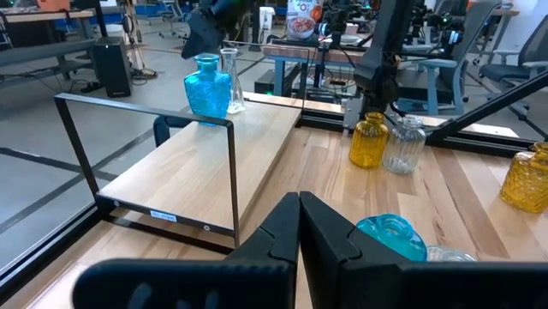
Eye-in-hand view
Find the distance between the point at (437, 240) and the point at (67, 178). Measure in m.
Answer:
2.20
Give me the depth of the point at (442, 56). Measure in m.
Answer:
1.58
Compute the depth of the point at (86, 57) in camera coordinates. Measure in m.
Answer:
3.67
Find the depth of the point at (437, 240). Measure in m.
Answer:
0.38
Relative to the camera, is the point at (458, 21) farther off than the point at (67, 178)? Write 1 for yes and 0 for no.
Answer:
0
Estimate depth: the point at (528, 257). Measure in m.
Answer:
0.36
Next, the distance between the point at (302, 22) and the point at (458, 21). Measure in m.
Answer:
0.82
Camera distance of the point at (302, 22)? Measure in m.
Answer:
1.66
